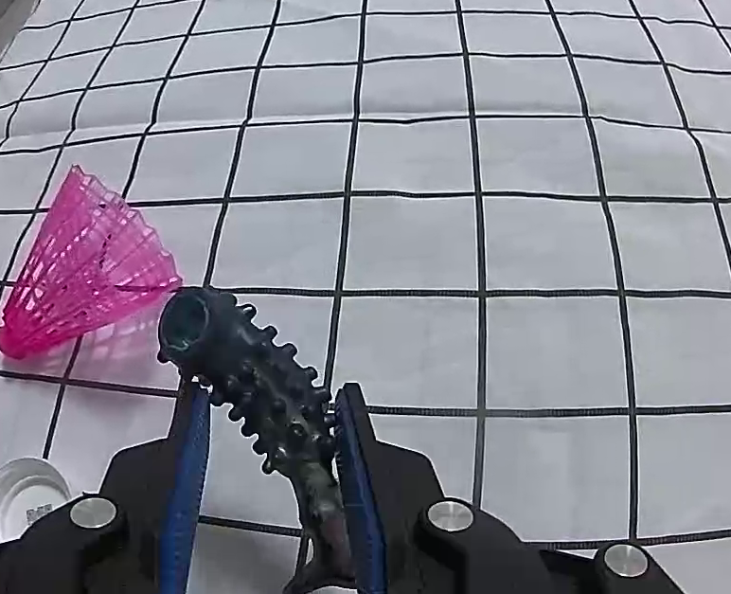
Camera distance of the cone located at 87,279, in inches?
7.5 in

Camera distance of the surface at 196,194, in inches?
8.7 in

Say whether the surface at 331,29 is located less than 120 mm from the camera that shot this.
nope

